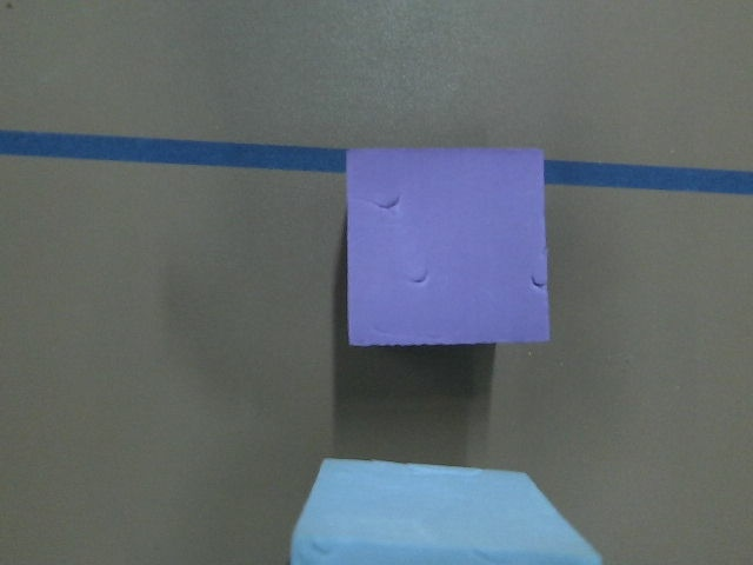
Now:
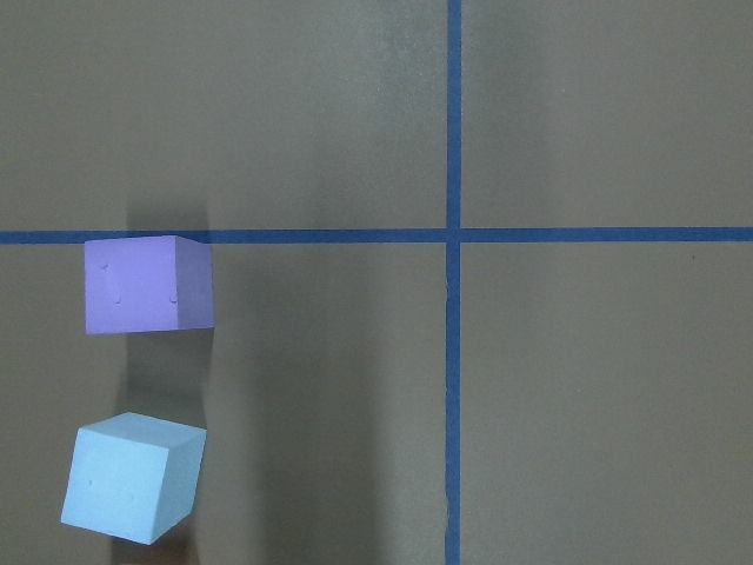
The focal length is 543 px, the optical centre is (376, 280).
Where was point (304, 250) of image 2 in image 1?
[656, 201]
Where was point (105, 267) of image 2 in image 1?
[391, 206]
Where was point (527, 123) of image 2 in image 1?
out of view
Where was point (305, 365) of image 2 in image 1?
[654, 400]
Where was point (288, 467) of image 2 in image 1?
out of view
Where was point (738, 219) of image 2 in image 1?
out of view
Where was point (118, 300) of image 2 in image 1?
[420, 277]
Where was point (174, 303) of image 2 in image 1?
[541, 287]
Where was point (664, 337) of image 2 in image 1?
out of view
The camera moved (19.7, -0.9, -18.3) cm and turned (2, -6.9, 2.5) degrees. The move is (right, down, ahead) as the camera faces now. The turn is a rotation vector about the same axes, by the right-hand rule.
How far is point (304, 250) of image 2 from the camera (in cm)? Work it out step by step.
Match in image 1: (656, 201)
Lens distortion: small
Corrected for the turn = (656, 201) rotated by (-2, 6.9, -2.5) degrees = (739, 201)
Disparity in x = 739 − 304 = 435 px
Pixels from centre = 739 − 376 = 363 px
Depth = (focal length × move right − pixels from centre × move ahead) / disparity = (543 × 19.7 − 363 × (-18.3)) / 435 = (10697.1 − (-6642.9)) / 435 = 17340 / 435 = 39.9 cm
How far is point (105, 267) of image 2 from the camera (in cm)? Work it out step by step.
Match in image 1: (391, 206)
Lens distortion: small
Corrected for the turn = (391, 206) rotated by (-2, 6.9, -2.5) degrees = (454, 223)
Disparity in x = 454 − 105 = 349 px
Pixels from centre = 454 − 376 = 78 px
Depth = (focal length × move right − pixels from centre × move ahead) / disparity = (543 × 19.7 − 78 × (-18.3)) / 349 = (10697.1 − (-1427.4)) / 349 = 12124.5 / 349 = 34.7 cm
